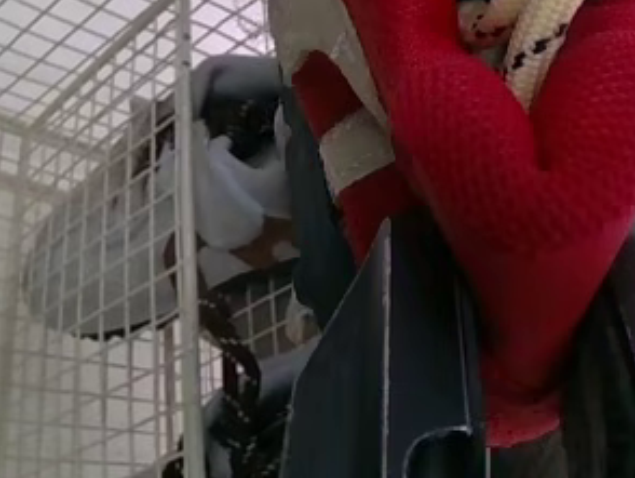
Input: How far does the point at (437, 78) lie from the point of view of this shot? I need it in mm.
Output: 70
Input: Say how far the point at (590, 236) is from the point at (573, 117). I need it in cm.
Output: 1.0
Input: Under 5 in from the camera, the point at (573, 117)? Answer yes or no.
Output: yes
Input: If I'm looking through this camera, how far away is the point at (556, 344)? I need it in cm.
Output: 7.4
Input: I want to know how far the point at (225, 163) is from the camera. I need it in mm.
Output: 255
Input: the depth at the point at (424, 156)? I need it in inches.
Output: 2.7
